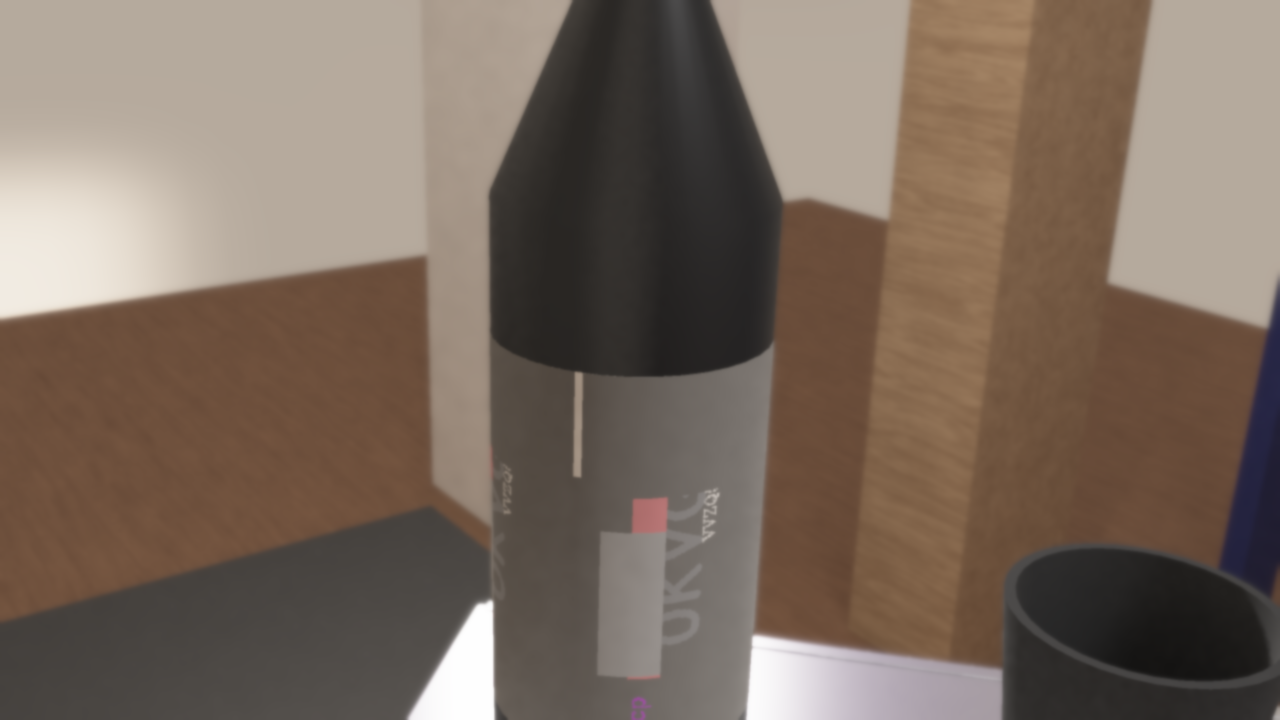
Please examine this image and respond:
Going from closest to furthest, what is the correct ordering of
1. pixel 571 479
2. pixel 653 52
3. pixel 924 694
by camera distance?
pixel 653 52
pixel 571 479
pixel 924 694

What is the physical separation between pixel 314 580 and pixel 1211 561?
8.232ft

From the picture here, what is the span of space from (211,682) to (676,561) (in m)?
0.833

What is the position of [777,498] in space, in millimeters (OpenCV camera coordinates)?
(352, 355, 3322)

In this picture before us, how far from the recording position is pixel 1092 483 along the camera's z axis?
3468 millimetres

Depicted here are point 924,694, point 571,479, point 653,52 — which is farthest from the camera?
point 924,694

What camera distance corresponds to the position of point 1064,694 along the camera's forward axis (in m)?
0.309

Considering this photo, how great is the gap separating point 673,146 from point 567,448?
0.078m

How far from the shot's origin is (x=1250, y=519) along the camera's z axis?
8.988 feet

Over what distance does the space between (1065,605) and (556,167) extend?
0.185m

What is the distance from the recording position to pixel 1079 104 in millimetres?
2244

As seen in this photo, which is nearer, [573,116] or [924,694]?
[573,116]

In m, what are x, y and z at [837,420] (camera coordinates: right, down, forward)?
(0.583, 0.179, 3.830)

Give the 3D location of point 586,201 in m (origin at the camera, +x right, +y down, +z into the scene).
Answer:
(-0.012, -0.037, 0.301)

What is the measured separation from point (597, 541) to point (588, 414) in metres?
0.034

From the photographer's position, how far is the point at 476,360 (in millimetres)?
3022

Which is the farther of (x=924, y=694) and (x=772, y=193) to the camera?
(x=924, y=694)

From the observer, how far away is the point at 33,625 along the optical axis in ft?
3.690

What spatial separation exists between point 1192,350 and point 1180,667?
14.931 ft

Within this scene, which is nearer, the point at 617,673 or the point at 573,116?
the point at 573,116

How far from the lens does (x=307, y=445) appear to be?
3.542m

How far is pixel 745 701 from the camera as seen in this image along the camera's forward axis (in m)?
0.371

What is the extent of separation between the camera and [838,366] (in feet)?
14.010
